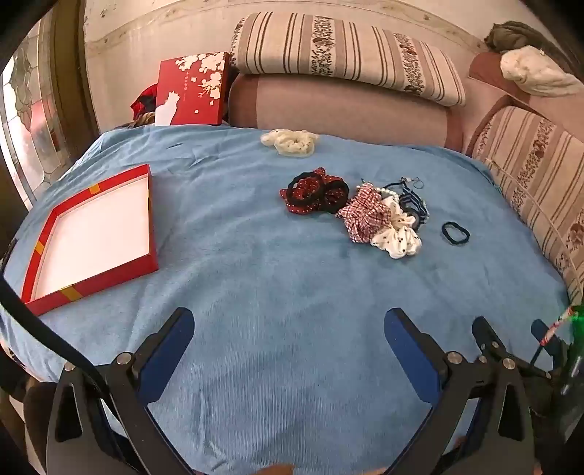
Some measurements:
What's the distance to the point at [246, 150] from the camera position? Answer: Depth: 18.1 in.
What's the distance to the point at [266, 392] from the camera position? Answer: Depth: 6.3 in.
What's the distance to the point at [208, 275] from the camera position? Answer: Depth: 9.4 in.
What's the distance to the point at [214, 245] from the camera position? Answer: Depth: 10.6 in.
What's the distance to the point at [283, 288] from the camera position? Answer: Depth: 9.2 in.
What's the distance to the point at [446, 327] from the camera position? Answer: Depth: 7.8 in.
